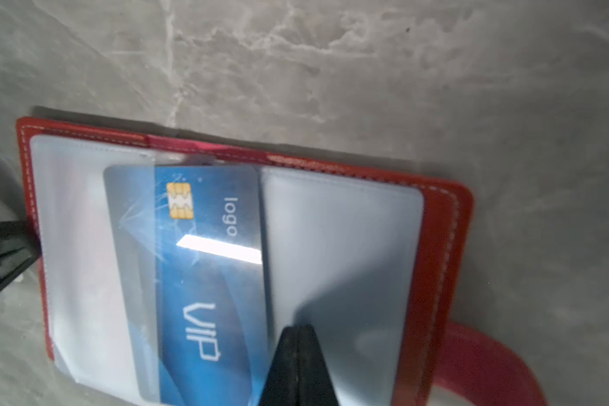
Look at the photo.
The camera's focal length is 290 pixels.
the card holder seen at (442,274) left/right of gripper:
Right
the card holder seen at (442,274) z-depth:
0.083 m
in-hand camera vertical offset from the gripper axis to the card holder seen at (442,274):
Up by 0.026 m
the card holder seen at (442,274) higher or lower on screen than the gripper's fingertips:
Higher
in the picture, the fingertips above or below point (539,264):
Below
